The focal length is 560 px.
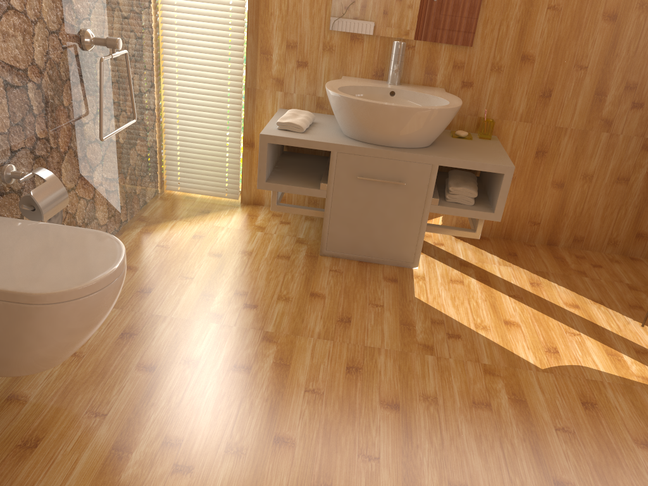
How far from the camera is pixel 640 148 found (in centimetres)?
284

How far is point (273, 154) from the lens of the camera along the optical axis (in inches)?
107

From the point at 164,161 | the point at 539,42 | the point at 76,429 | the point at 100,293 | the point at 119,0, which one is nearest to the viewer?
the point at 100,293

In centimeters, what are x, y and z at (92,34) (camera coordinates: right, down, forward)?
(-88, -80, 214)

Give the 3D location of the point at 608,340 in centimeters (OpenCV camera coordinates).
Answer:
(119, 41, 234)

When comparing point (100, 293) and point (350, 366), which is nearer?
point (100, 293)

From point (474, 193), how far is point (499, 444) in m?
1.21

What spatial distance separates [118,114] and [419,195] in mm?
1407

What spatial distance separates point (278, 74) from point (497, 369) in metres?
1.78

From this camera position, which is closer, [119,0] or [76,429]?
[76,429]

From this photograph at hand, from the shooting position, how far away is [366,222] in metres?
2.64

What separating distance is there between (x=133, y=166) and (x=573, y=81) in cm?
219

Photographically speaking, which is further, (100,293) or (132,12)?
(132,12)

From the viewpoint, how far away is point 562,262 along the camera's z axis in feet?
9.67

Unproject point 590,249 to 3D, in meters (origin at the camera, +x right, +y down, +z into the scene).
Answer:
(1.48, 0.03, 3.11)

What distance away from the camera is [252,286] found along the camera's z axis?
2.44 metres

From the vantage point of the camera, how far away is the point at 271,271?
2.57 meters

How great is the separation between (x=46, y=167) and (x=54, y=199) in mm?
263

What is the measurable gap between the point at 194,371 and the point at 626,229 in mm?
2418

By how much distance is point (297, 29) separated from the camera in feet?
9.09

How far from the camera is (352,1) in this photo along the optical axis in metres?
2.68

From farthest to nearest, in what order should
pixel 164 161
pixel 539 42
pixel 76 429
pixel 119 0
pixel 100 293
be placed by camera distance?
pixel 164 161
pixel 539 42
pixel 119 0
pixel 76 429
pixel 100 293

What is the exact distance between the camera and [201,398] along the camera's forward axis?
5.92ft
